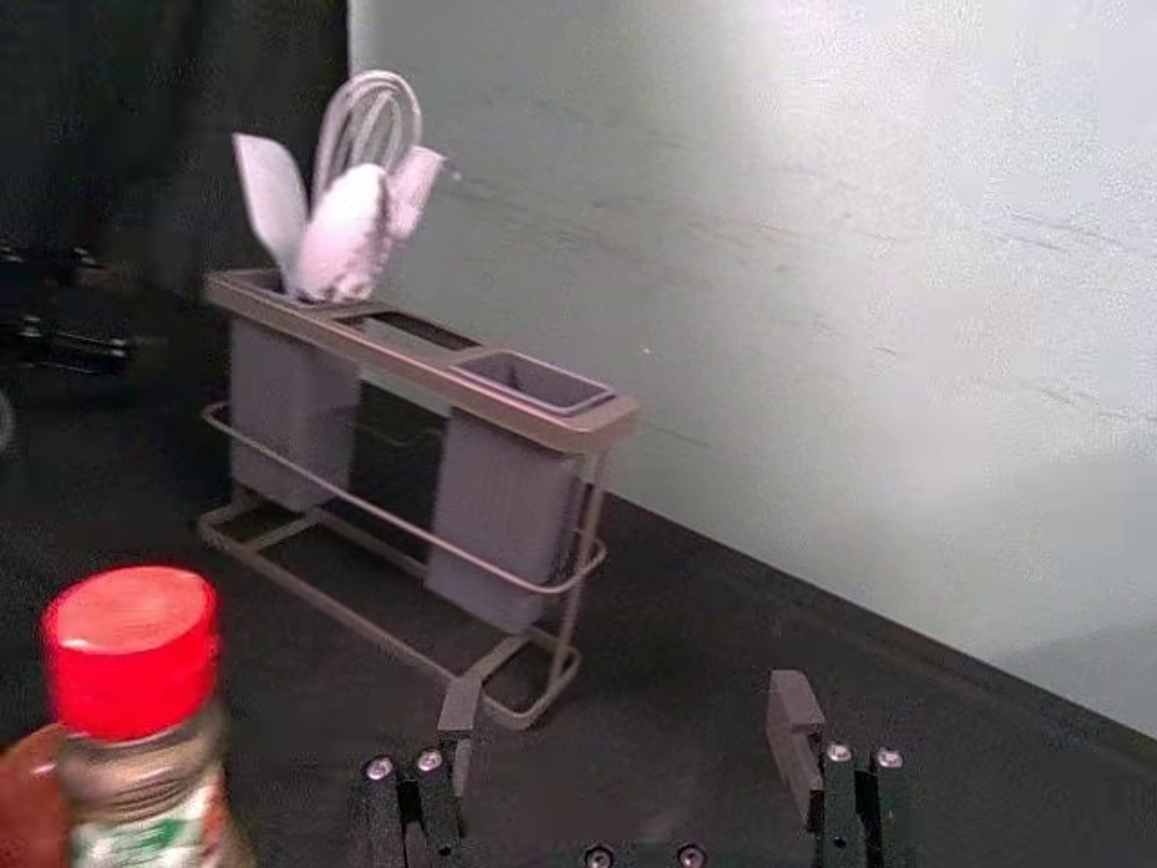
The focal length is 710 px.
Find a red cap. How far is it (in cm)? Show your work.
Pixel: (131, 633)
Endpoints: (125, 568), (139, 737)
Size in pixels = √((139 − 125)² + (737 − 568)²) = 170 px
Actual size ≈ 3.6 cm
Depth = focal length × actual size / size in pixels = 710 × 3.6 / 170 = 15.0 cm
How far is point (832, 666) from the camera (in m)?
0.450
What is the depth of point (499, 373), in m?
0.352
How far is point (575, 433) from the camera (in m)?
0.287
